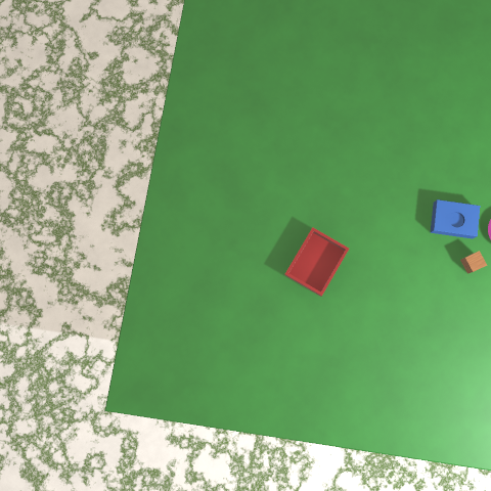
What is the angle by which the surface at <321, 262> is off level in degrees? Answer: 0°
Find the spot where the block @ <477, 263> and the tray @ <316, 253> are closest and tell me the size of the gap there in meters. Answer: 0.174 m
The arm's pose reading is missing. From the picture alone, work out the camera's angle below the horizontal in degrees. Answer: 80°
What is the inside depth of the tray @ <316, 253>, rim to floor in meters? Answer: 0.017 m
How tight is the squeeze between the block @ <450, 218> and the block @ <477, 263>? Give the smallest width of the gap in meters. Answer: 0.022 m
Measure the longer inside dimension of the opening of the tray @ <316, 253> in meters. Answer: 0.075 m
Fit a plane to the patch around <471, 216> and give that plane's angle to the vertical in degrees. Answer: 90°
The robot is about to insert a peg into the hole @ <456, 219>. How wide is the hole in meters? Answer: 0.024 m
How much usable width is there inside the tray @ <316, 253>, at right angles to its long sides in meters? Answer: 0.056 m
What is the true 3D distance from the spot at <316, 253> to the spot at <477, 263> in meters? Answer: 0.241 m
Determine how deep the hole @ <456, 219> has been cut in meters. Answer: 0.006 m
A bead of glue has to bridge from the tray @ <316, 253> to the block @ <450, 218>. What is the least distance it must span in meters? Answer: 0.131 m
